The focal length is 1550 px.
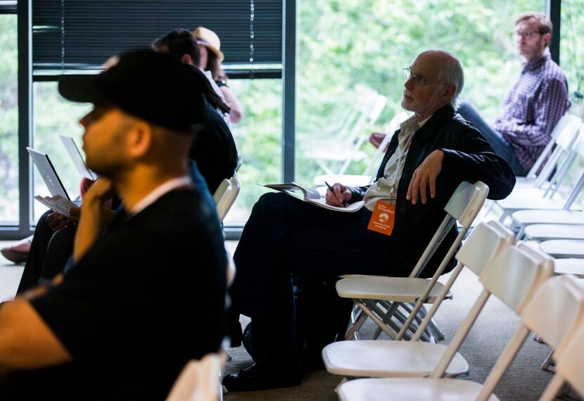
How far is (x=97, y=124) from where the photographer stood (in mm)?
2726

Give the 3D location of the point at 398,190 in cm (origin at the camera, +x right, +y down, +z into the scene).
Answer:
(45, -4, 652)

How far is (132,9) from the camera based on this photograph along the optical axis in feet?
38.4

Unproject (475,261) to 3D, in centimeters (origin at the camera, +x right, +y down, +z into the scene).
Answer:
(55, 18, 466)

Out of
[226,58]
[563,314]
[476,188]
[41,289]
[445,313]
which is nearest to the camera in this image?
[41,289]

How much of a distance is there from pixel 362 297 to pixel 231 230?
677 cm

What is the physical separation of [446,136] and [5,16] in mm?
6136

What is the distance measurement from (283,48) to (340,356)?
7.43 meters

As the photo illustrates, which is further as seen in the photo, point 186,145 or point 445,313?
point 445,313

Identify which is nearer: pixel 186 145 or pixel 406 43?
pixel 186 145

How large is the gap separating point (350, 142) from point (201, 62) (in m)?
2.87

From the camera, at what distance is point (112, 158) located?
2.71 meters

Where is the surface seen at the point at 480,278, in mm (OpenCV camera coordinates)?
(522, 217, 4273)

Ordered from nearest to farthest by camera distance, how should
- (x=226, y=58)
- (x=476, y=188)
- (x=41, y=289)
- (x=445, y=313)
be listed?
(x=41, y=289)
(x=476, y=188)
(x=445, y=313)
(x=226, y=58)

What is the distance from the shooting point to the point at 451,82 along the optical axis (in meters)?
6.84

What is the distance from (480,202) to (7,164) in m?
7.19

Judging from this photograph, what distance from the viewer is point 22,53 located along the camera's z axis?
1172 cm

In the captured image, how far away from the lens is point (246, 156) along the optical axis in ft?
40.3

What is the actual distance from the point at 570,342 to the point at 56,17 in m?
9.06

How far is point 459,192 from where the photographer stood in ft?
19.7

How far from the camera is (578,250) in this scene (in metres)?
7.21

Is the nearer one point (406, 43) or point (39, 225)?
point (39, 225)

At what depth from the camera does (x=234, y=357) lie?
702 cm
